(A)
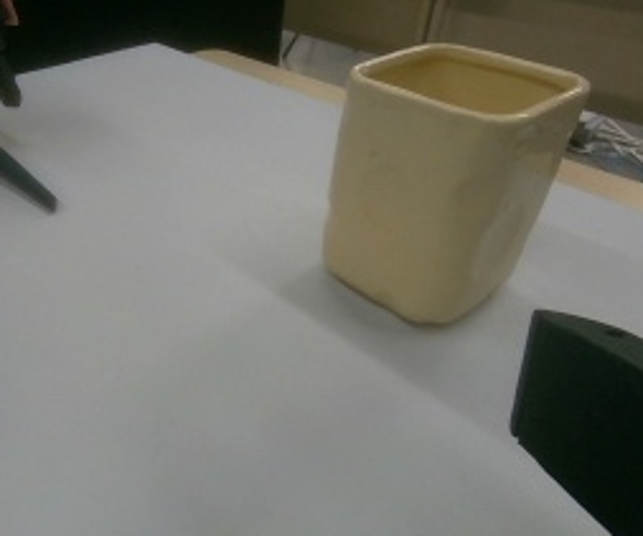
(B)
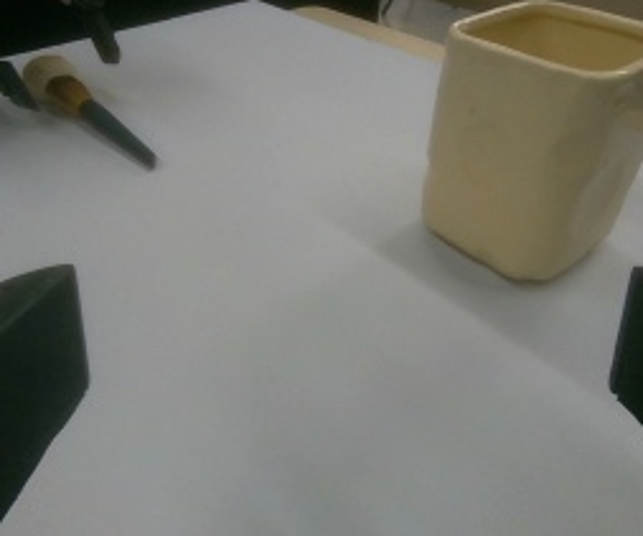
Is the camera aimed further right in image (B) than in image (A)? no
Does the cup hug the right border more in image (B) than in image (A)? yes
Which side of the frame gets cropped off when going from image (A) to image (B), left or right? right
